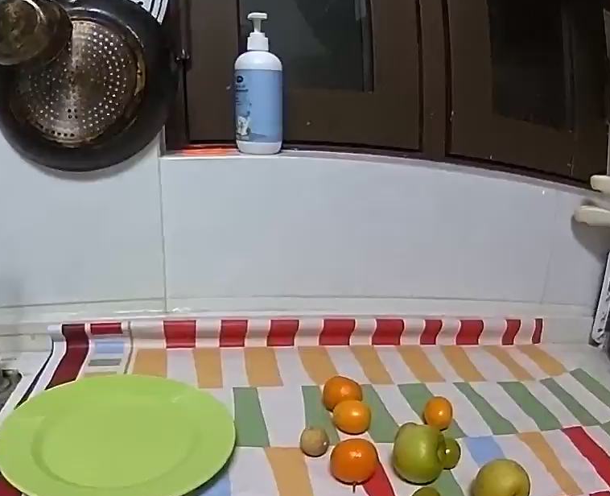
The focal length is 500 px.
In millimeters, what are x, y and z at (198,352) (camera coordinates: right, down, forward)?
(-137, 134, 615)

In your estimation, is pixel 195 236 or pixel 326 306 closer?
pixel 195 236

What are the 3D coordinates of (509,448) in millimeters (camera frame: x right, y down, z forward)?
(221, 187, 451)

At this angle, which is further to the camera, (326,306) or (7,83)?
(326,306)

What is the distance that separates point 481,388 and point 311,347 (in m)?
0.231

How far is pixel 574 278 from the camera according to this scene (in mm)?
756

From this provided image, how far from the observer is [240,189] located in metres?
0.618

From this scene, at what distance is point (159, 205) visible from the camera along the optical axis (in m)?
0.601

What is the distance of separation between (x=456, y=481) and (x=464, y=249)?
1.234 feet

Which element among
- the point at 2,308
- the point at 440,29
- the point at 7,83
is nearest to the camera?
the point at 7,83

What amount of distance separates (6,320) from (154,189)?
0.272 m

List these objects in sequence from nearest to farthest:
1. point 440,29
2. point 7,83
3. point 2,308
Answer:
point 7,83 → point 2,308 → point 440,29

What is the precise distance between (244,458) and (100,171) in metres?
0.386

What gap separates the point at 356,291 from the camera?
68.0 cm

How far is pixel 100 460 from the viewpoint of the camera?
1.202 ft

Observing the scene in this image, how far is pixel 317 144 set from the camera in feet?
2.283

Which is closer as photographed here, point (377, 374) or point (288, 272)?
point (377, 374)

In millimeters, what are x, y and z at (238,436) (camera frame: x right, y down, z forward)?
(-60, 176, 440)

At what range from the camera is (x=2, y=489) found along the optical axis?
314 millimetres

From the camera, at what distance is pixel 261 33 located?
1.959ft

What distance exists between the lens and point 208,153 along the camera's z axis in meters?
0.613

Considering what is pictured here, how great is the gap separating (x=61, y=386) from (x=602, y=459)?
59.9 cm

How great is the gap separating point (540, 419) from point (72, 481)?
504mm
